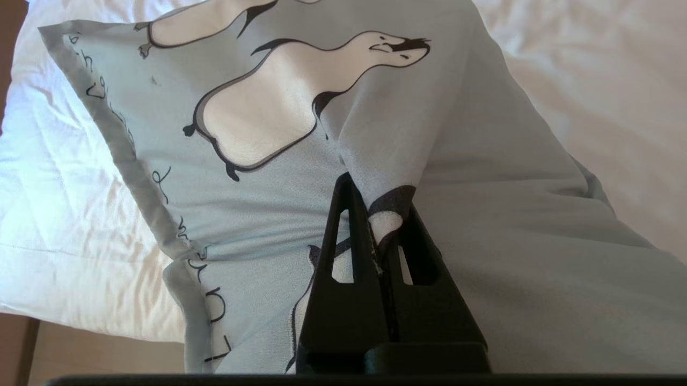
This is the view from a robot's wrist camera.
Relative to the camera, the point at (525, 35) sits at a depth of 18in.
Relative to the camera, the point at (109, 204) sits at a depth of 27in.
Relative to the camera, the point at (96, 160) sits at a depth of 29in.
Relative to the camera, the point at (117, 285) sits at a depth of 25in.
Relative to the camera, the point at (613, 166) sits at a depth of 15in.
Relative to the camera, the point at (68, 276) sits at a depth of 27in.
